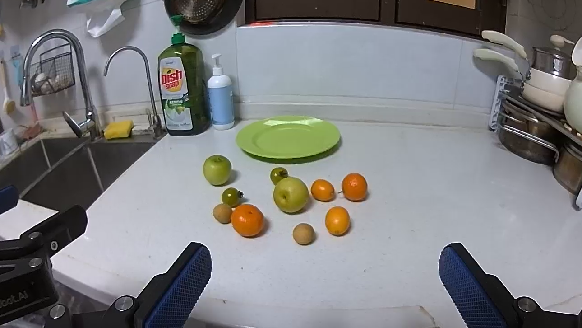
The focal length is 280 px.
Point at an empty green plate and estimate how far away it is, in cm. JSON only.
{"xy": [288, 138], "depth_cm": 61.0}
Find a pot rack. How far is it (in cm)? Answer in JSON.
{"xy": [542, 121], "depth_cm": 49.6}
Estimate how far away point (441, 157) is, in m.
0.56
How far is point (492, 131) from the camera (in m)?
0.71
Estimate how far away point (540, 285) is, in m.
0.25
